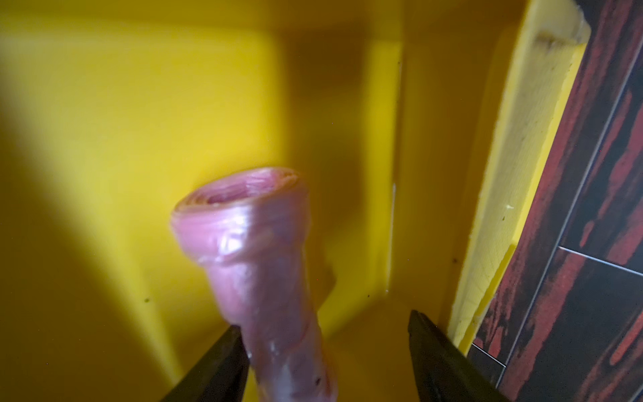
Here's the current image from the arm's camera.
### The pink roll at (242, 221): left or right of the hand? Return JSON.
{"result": "left"}

